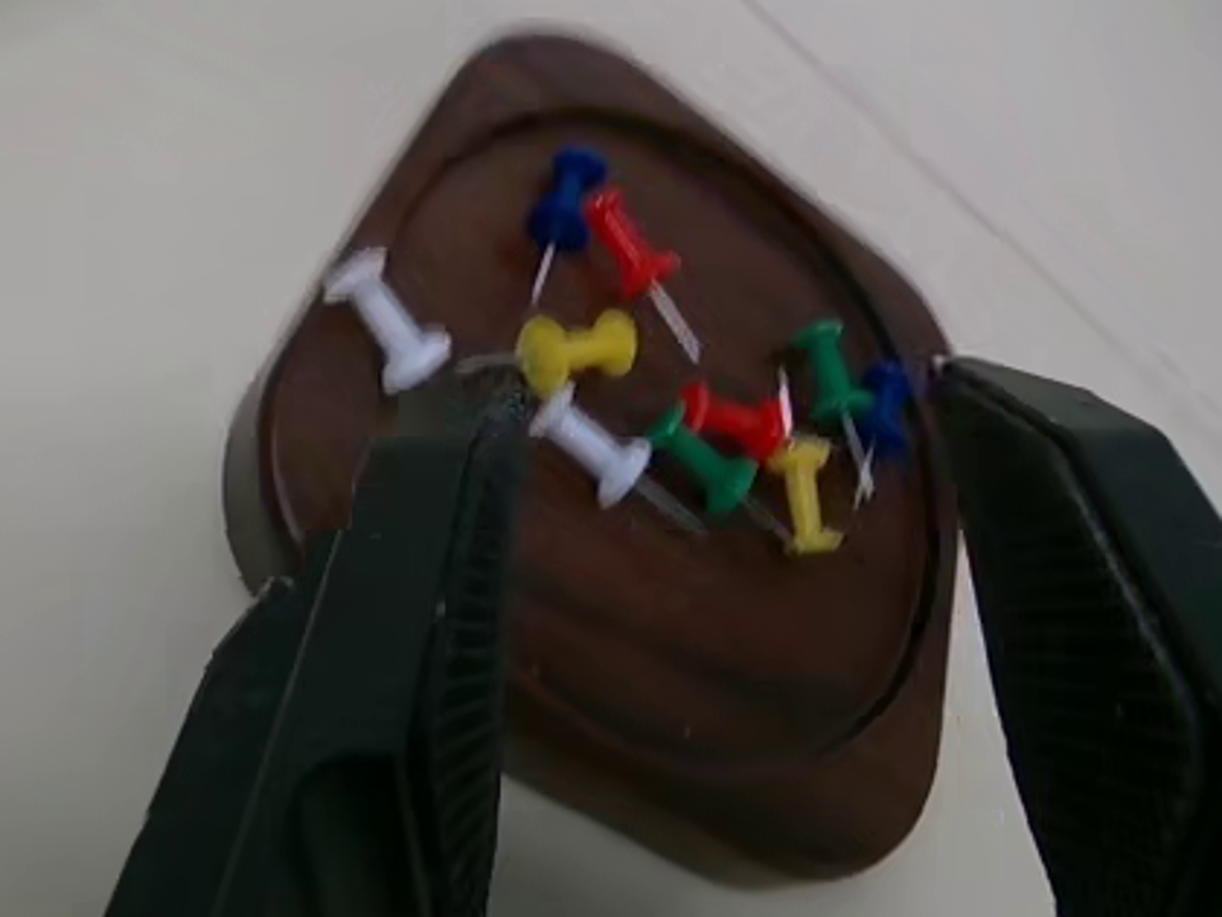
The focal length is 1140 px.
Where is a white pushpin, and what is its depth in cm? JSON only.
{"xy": [414, 347], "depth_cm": 13.6}
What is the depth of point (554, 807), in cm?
13.0
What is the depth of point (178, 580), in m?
0.115
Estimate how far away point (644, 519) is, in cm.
15.1
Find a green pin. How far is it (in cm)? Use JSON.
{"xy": [725, 478], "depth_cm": 15.7}
